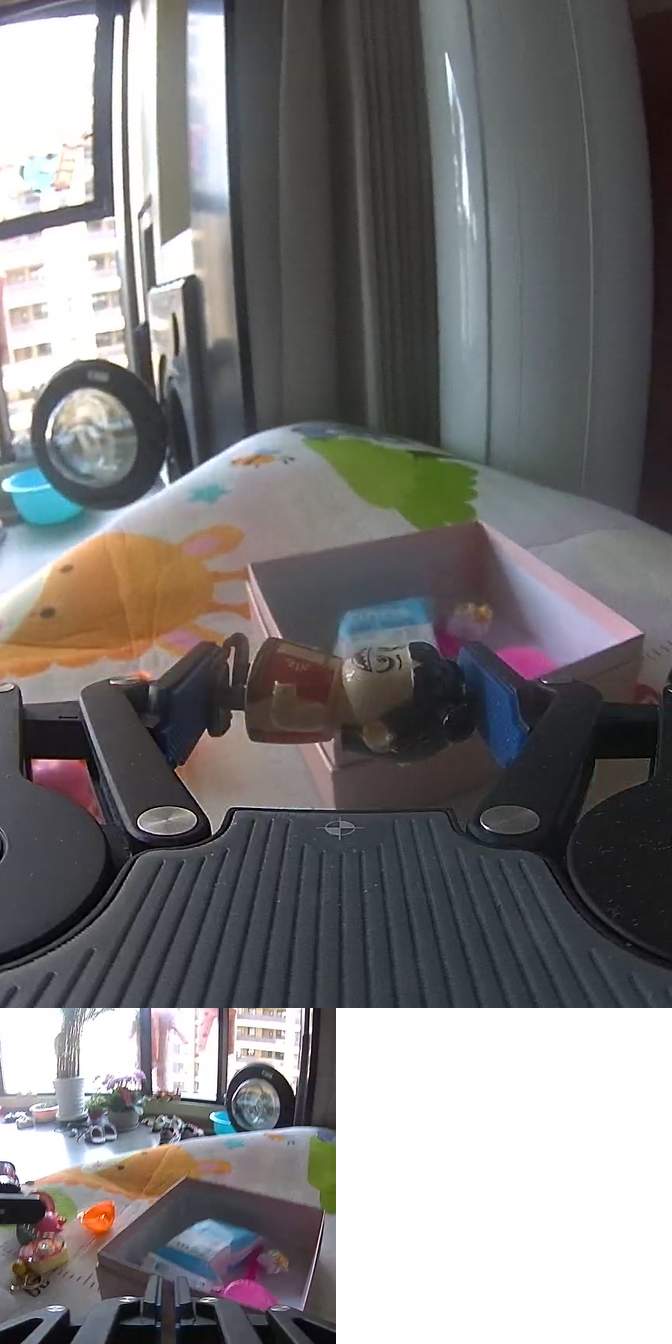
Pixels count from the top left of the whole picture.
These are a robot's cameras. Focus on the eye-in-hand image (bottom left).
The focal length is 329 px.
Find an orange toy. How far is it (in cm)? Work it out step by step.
Pixel: (97, 1219)
Opposite edges: (84, 1227), (115, 1212)
Apparent span = √((115 − 84)² + (1227 − 1212)²) = 34 px
Actual span ≈ 4.8 cm
Distance from the camera = focal length × actual span / apparent span = 329 × 4.8 / 34 = 46.4 cm
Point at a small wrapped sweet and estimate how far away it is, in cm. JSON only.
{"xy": [273, 1260], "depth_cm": 36.6}
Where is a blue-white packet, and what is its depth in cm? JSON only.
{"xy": [205, 1247], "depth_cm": 35.6}
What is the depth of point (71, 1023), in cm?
253.0
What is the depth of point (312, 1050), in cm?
76.1
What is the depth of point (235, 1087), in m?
1.855
